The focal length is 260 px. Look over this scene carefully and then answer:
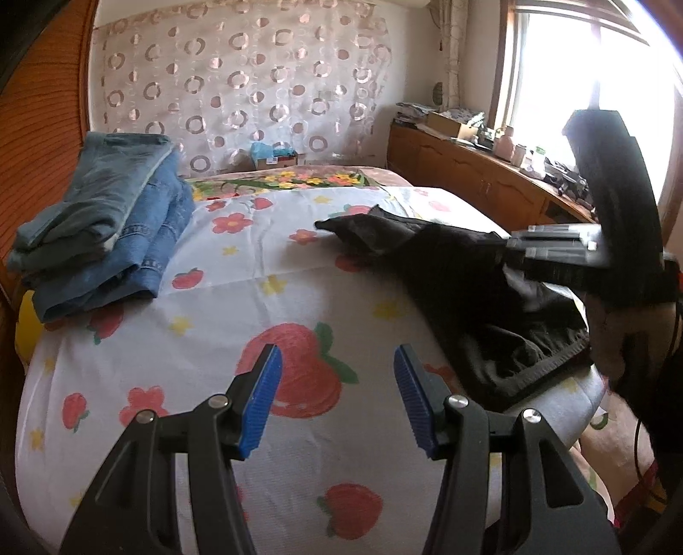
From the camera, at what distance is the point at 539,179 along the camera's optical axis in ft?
3.485

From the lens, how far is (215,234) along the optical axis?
0.967 ft

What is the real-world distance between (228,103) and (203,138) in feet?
1.017

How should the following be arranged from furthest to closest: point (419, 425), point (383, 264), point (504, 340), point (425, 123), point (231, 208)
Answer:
point (425, 123), point (231, 208), point (383, 264), point (504, 340), point (419, 425)

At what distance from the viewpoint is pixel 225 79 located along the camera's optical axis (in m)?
1.287

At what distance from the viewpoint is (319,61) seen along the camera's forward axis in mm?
1410

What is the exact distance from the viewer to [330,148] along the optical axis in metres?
1.910

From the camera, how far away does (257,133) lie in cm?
167.0

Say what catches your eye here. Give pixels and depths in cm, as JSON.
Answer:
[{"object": "strawberry sheet", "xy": [265, 299], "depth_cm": 22.1}]

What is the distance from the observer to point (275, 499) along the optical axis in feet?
0.337

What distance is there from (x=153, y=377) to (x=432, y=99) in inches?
104.03

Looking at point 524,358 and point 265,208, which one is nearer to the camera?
point 524,358

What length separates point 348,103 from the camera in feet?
5.570

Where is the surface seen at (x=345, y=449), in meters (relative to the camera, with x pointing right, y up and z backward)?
(0.003, -0.097, -0.131)

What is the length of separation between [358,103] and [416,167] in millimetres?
695

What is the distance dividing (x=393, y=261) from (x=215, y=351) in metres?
0.184

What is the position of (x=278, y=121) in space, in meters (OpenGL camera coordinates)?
(-0.460, 1.224, -1.661)

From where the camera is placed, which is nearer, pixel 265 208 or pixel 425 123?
pixel 265 208
